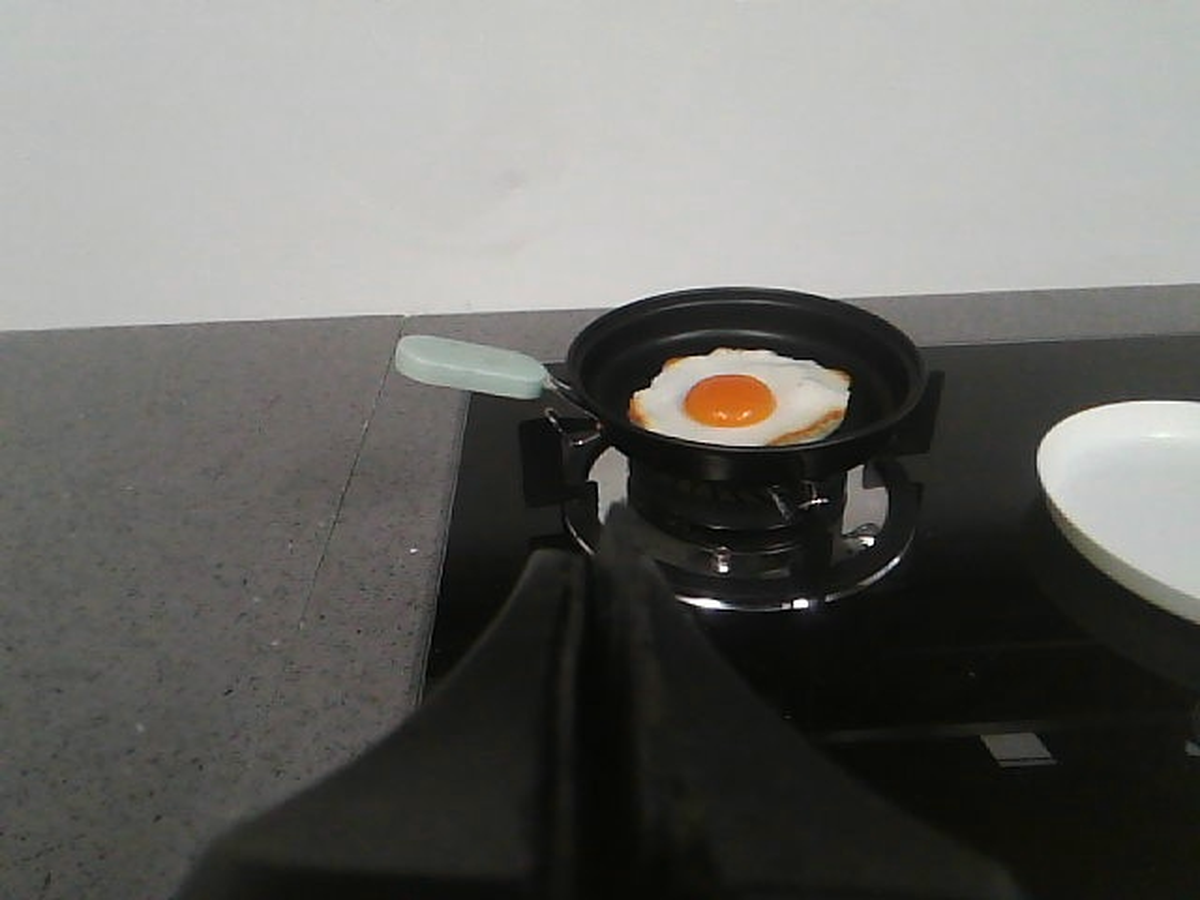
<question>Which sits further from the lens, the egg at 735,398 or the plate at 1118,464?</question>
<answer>the plate</answer>
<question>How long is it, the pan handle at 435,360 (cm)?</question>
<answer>6.5 cm</answer>
